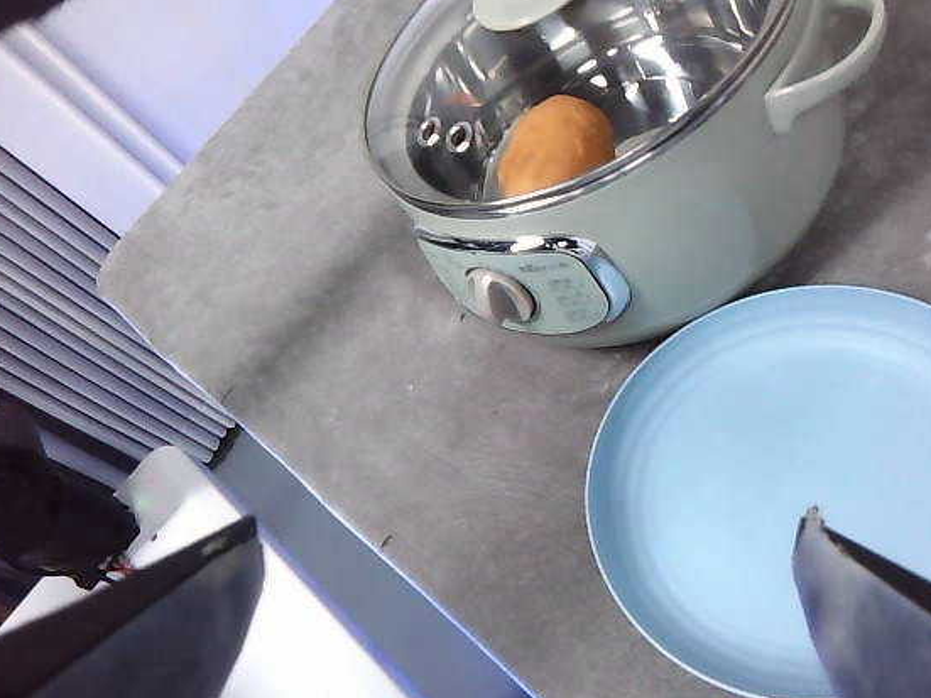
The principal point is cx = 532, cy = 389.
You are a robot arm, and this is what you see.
camera frame (x forward, y right, z down): where is the lid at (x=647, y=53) relative to the fingertip point, in cm?
(34.0, 7.2, -23.4)

